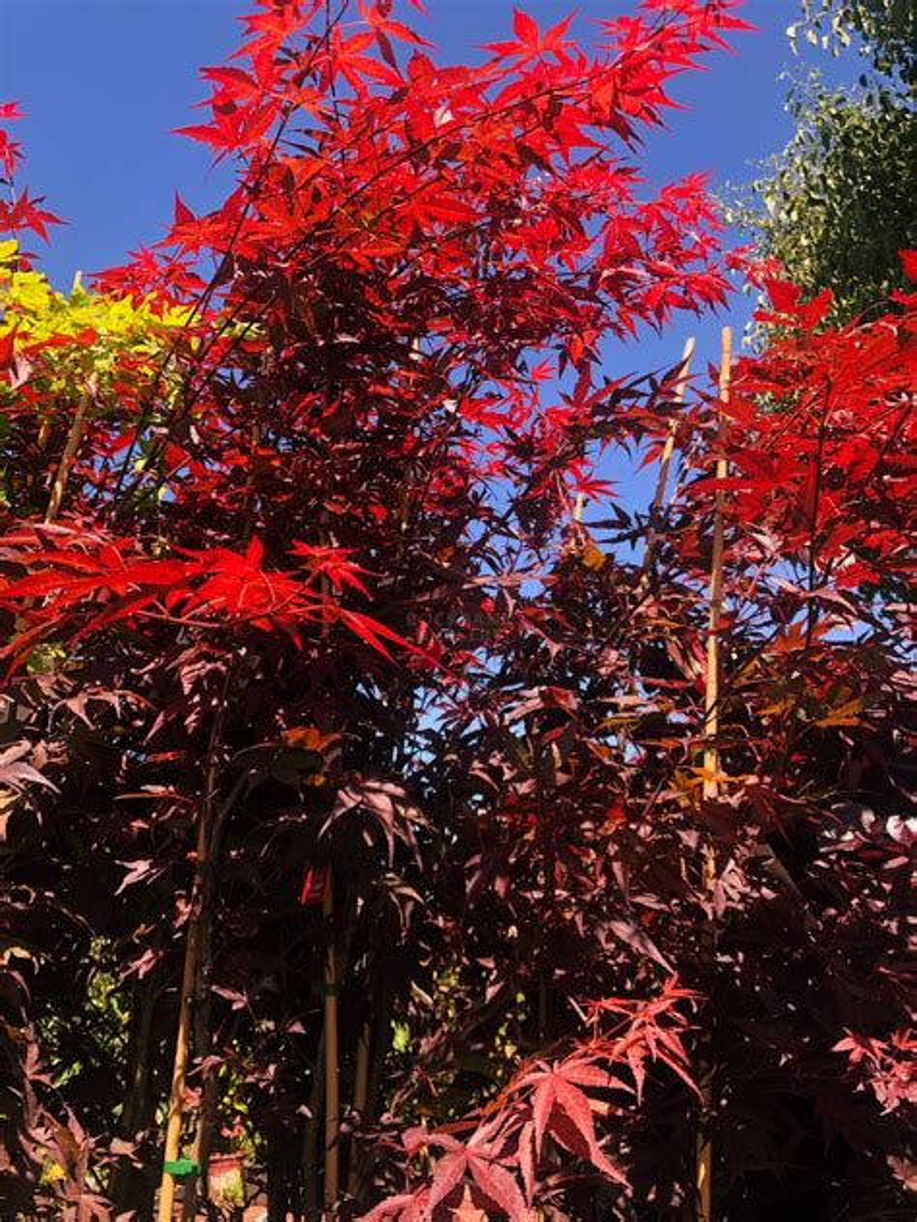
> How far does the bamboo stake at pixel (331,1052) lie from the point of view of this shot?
191 centimetres
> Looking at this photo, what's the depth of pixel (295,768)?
182 centimetres
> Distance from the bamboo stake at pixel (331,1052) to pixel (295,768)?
35 centimetres
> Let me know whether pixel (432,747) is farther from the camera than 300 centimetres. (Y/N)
N
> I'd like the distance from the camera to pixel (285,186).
184 centimetres
